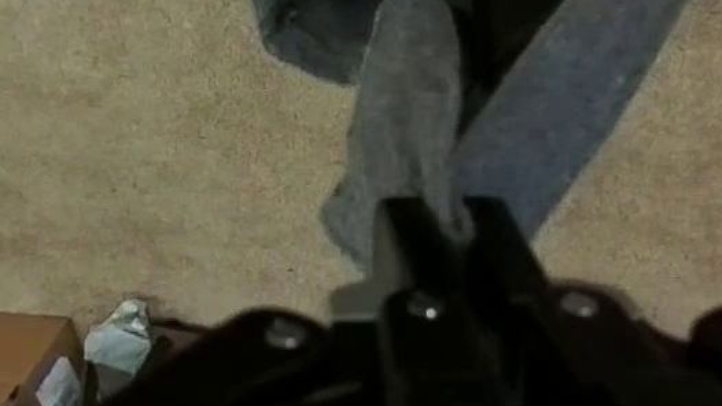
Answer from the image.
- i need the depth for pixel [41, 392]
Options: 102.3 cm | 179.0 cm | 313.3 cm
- 179.0 cm
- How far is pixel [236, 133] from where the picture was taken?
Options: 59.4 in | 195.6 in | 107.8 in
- 59.4 in
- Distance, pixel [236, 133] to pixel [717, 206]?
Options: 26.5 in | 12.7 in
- 26.5 in
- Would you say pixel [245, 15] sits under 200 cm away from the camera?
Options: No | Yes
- Yes
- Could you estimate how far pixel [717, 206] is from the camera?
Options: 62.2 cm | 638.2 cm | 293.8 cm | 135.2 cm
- 135.2 cm
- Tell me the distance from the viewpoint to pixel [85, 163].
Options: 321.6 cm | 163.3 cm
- 163.3 cm
